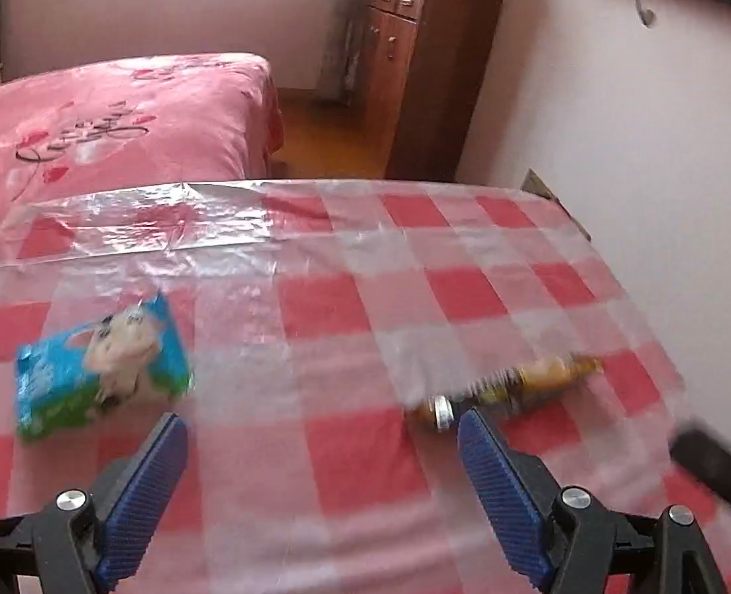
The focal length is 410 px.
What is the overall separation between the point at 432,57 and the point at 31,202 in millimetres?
1340

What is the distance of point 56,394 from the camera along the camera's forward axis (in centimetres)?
15.7

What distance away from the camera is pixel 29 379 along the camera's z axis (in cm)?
16.3

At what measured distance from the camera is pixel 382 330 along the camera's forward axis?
266mm

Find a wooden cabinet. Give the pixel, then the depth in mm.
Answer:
(422, 69), 1315 mm

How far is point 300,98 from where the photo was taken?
2294 millimetres

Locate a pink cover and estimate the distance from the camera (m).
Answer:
[31,155], 0.550 m

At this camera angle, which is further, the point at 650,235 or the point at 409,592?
the point at 650,235

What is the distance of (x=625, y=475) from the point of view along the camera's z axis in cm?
21.0

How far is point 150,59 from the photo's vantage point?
1.20 m

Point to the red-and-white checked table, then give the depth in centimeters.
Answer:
(329,506), 17.7 centimeters

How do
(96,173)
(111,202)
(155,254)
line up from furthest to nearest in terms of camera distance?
1. (96,173)
2. (111,202)
3. (155,254)

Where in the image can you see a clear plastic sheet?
(144, 234)

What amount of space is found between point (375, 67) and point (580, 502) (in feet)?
6.42

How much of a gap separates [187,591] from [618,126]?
1088 millimetres

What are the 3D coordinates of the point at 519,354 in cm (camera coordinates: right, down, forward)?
(11.0, 4.0, 27.1)

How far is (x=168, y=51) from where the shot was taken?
6.223ft

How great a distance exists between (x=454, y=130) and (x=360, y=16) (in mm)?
1061

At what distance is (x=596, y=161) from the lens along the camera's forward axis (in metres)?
0.87

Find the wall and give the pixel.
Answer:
[694,208]

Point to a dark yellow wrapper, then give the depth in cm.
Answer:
(515, 387), 23.6 cm

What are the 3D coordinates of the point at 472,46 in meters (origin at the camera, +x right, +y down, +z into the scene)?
(0.420, -0.926, 1.267)

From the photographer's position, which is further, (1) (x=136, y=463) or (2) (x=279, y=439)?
(2) (x=279, y=439)
